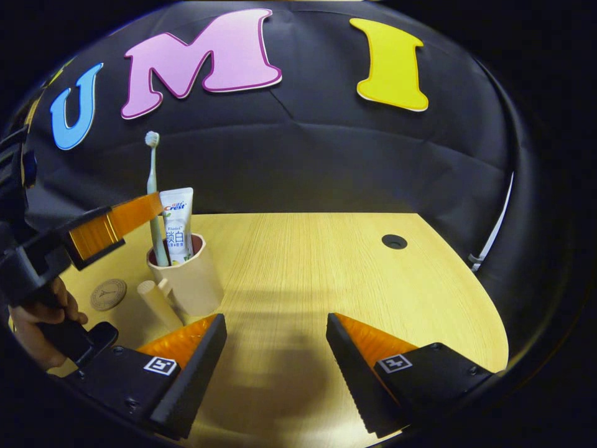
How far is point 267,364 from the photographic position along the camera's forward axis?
0.521 ft

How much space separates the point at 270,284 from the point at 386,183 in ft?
1.159

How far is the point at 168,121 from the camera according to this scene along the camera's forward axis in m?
0.299

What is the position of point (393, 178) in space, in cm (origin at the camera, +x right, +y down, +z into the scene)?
(22.3, -11.7, 41.6)

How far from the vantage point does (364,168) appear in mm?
404

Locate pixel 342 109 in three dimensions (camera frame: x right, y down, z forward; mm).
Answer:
(91, -245, 318)

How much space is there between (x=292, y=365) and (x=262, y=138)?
16.17 inches

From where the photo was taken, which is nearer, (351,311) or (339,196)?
(351,311)

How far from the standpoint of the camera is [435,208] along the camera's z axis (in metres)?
0.460

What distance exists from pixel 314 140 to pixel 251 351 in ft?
1.313

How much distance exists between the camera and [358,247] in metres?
0.351

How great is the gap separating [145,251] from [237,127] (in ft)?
1.164

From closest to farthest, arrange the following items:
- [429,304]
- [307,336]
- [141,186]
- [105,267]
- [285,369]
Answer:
[285,369], [307,336], [429,304], [105,267], [141,186]

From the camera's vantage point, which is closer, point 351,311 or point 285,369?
point 285,369

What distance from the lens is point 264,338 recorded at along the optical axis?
7.49 inches

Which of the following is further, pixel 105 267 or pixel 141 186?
pixel 141 186

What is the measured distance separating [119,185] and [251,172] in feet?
1.364

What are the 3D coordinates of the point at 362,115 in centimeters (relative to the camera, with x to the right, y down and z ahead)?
(13.2, -23.8, 32.4)

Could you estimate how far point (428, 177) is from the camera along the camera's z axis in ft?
1.326

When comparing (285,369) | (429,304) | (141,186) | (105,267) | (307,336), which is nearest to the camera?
(285,369)

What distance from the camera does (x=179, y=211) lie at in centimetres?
20.7

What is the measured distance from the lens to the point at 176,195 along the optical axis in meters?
0.212
